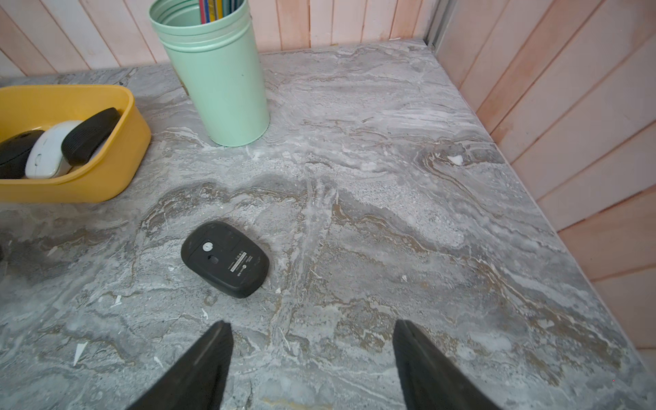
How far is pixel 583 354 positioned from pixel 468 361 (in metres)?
0.115

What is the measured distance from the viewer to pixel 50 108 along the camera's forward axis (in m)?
0.369

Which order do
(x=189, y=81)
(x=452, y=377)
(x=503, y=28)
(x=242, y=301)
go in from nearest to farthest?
(x=452, y=377), (x=242, y=301), (x=189, y=81), (x=503, y=28)

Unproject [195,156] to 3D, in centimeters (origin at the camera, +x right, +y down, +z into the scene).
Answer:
(-18.7, -6.7, 36.2)

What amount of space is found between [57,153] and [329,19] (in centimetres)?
53.9

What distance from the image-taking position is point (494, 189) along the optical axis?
1.053 feet

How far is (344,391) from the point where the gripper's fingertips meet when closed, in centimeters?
17.1

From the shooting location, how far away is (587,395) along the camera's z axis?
21.3 cm

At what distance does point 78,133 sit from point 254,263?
303 mm

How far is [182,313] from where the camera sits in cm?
25.4

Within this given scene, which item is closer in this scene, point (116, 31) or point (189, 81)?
point (189, 81)

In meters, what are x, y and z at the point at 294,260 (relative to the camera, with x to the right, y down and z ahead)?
(-0.025, 0.067, 0.279)

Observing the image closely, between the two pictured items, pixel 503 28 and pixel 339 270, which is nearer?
pixel 339 270

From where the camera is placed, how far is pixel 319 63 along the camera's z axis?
47.8 cm

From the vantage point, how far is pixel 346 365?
226 millimetres

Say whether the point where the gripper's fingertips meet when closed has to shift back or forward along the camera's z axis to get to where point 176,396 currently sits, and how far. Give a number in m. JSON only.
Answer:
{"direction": "back", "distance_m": 0.036}

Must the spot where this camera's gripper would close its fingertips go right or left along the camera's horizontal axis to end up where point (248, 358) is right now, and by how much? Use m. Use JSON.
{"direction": "left", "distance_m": 0.068}

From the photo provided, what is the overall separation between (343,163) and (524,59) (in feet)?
1.089

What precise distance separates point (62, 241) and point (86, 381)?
6.86 inches

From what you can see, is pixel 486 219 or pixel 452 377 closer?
pixel 452 377

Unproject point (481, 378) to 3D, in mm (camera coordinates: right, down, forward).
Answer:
(161, 158, 220)

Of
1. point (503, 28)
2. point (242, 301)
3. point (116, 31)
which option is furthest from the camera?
point (116, 31)

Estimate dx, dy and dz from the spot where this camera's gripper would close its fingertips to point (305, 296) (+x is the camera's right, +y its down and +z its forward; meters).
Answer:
(-0.011, 0.049, 0.164)

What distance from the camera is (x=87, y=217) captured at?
314 millimetres

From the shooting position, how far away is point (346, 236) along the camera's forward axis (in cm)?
29.2

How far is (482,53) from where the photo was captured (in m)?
0.437

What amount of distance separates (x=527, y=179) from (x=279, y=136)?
41.7cm
